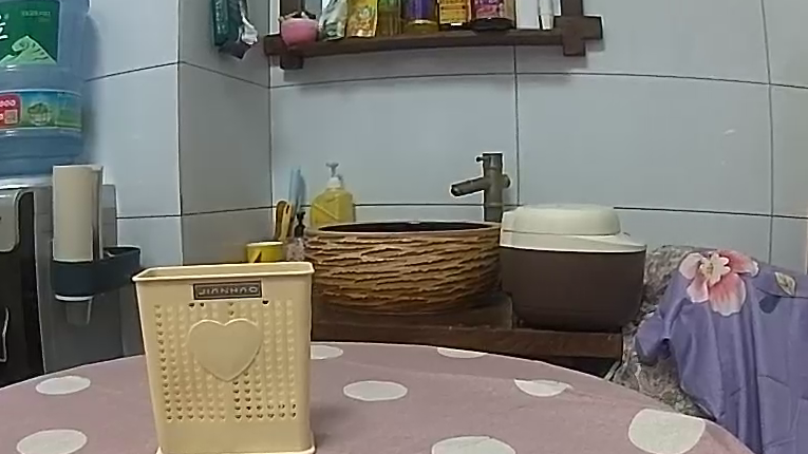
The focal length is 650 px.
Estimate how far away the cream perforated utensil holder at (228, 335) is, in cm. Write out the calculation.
True size ≈ 13.0 cm
Edge pixels: (147, 362), (309, 360)
Size in the image = sqrt((309 - 147)^2 + (362 - 360)^2) = 162 px
Distance = focal length * true size / size in the image = 650 * 13.0 / 162 = 52.2 cm
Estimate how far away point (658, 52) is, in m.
1.237
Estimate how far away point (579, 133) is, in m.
1.328
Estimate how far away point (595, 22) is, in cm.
122.5
